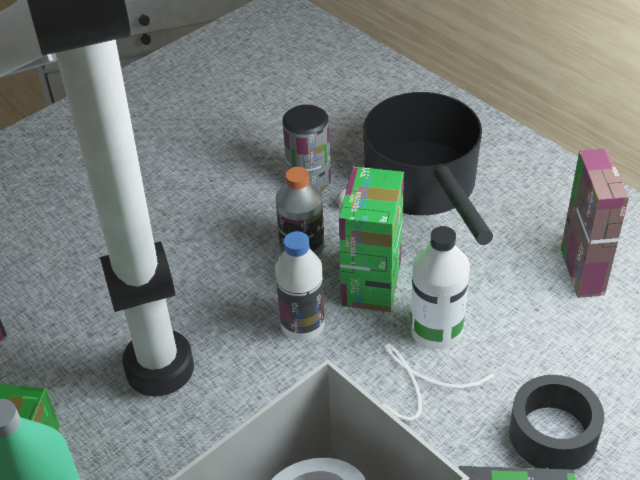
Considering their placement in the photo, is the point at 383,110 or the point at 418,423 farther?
the point at 383,110

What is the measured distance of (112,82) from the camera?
87.0cm

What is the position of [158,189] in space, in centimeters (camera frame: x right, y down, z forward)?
(-24.2, -7.6, 154.0)

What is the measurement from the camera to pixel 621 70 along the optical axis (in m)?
1.406

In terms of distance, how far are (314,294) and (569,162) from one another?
1.665ft

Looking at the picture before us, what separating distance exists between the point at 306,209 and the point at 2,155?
1.798ft

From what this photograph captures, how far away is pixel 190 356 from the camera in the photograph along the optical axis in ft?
4.184

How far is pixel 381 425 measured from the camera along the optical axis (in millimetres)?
1064

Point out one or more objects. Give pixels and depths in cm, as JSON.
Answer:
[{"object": "pot", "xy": [429, 143], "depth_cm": 158.5}]

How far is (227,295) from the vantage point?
4.547 feet

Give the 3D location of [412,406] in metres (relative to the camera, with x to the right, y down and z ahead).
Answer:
(0.113, 0.203, 1.249)

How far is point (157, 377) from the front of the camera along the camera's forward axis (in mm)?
1250

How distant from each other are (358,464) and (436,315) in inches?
8.40

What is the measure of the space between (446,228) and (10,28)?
1.864 feet

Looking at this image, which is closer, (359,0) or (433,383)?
(433,383)

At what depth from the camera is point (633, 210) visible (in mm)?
1472

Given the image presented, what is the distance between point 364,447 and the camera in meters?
1.128

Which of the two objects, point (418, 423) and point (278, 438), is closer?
point (278, 438)
